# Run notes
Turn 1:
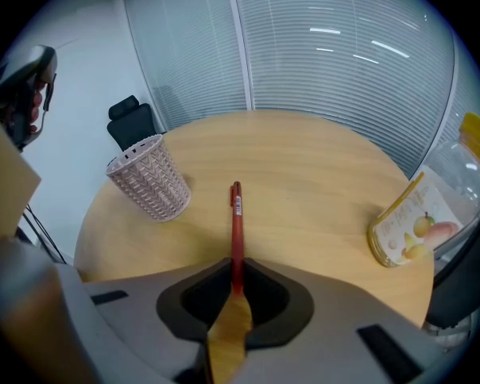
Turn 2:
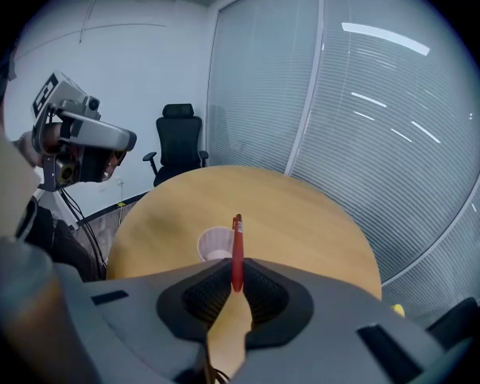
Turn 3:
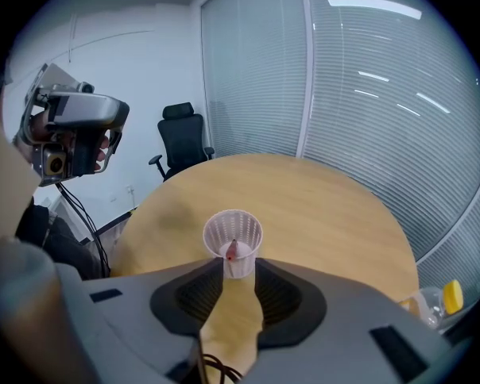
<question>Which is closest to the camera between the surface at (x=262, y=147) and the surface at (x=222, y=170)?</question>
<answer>the surface at (x=222, y=170)</answer>
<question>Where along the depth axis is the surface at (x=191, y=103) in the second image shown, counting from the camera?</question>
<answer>1220 mm</answer>
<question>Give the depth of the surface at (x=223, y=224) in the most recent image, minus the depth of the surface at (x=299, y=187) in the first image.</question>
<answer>28 mm</answer>
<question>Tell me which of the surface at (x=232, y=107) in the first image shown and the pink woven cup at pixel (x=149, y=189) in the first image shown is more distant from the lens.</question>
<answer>the surface at (x=232, y=107) in the first image shown</answer>
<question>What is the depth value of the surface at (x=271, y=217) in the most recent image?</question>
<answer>312 mm</answer>
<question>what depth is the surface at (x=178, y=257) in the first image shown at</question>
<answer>119 mm</answer>
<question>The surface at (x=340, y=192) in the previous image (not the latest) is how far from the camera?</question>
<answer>604 mm</answer>
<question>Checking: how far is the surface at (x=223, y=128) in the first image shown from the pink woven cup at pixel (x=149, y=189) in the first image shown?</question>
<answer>386 mm</answer>
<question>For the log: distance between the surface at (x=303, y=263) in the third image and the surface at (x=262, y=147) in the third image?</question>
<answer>881 mm</answer>
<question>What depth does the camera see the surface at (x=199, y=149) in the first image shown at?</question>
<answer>317 mm</answer>
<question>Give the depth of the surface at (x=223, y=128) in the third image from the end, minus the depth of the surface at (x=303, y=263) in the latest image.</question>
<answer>216 mm</answer>
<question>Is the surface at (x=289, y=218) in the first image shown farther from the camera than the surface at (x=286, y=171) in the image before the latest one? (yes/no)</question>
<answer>no</answer>
